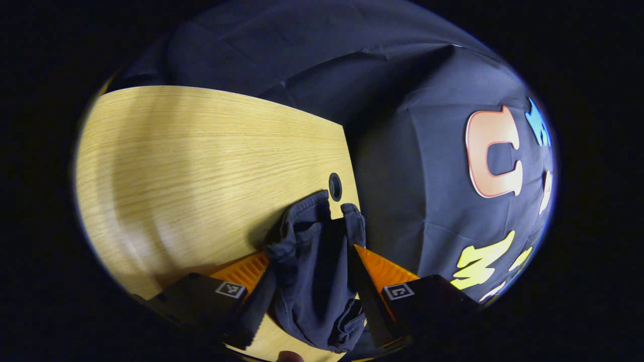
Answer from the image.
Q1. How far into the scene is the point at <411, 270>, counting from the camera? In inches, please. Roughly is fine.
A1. The point at <411, 270> sits about 15in away.

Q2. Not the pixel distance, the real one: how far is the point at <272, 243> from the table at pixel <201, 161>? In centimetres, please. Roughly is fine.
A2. About 10cm apart.

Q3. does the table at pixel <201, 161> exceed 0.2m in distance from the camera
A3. no

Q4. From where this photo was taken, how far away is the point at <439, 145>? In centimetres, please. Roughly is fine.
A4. That's 30cm.

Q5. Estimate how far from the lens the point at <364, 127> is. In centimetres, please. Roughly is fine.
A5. Close to 39cm.

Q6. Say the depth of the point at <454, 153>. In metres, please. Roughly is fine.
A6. Its depth is about 0.29m.

